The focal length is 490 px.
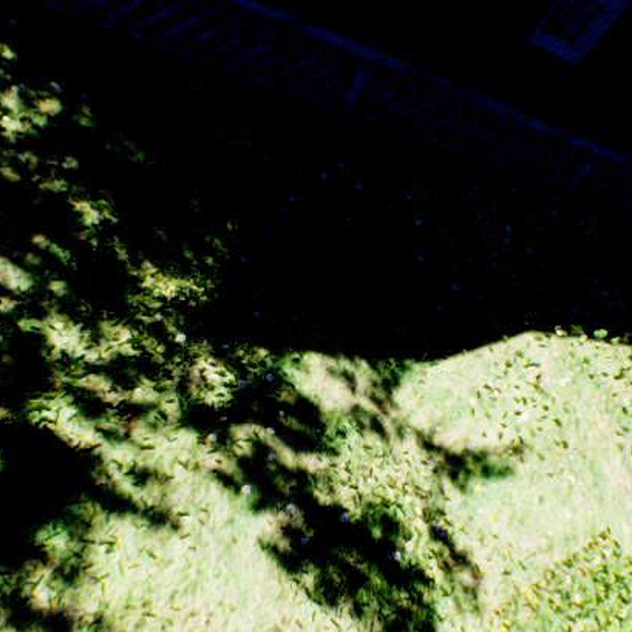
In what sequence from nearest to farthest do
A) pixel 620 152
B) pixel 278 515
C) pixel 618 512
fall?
pixel 278 515 < pixel 618 512 < pixel 620 152

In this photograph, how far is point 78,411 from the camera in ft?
12.9

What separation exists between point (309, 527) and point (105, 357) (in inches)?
89.5

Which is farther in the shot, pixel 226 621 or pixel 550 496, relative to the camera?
pixel 550 496

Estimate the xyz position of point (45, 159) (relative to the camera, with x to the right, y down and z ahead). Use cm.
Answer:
(-263, -148, 520)

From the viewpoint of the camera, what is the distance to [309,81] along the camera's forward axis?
7.57 m

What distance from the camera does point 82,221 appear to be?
4.88 metres

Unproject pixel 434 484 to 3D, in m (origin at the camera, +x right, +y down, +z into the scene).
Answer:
(1.24, 1.76, 4.89)

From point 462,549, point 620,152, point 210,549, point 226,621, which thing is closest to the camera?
point 226,621

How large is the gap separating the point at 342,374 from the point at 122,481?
93.6 inches

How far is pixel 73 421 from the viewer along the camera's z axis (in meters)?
3.85

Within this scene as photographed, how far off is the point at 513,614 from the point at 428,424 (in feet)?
6.52

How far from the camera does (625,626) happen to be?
429cm

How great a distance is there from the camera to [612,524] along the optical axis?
16.3 ft

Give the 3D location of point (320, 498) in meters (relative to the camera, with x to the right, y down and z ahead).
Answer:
(0.05, 1.67, 4.31)

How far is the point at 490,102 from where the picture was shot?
8.01 meters

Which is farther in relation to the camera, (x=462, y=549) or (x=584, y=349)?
(x=584, y=349)

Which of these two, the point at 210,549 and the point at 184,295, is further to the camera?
the point at 184,295

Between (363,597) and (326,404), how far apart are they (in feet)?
5.93

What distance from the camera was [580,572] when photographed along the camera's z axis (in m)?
4.41

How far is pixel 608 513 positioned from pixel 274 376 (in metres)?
3.91

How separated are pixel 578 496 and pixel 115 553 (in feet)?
14.9

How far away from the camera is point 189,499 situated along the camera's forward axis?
3.86 metres
